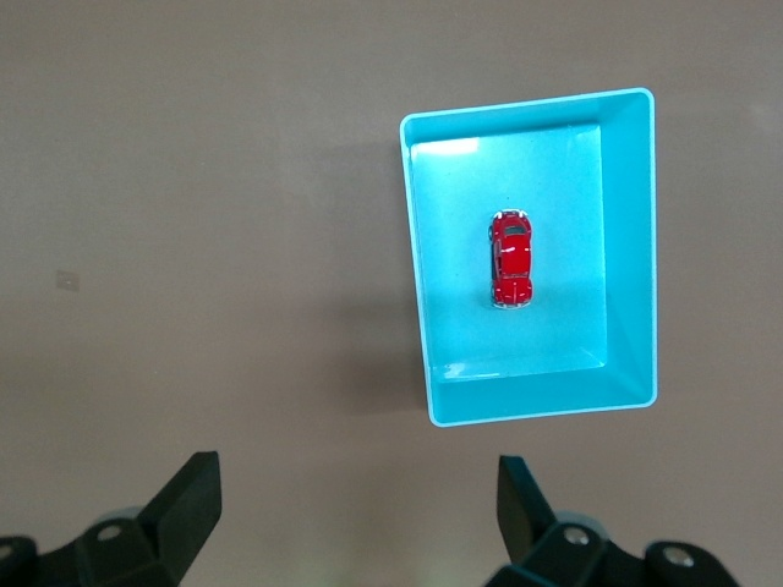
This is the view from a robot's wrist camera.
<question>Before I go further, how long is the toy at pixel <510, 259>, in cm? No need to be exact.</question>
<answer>approximately 11 cm</answer>
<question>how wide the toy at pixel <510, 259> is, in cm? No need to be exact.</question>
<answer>approximately 4 cm</answer>
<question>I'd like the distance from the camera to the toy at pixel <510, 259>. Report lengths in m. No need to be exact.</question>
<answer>approximately 0.53 m</answer>
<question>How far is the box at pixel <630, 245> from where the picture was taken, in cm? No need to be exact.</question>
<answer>approximately 50 cm</answer>
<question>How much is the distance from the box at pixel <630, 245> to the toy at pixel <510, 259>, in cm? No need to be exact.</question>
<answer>approximately 13 cm</answer>
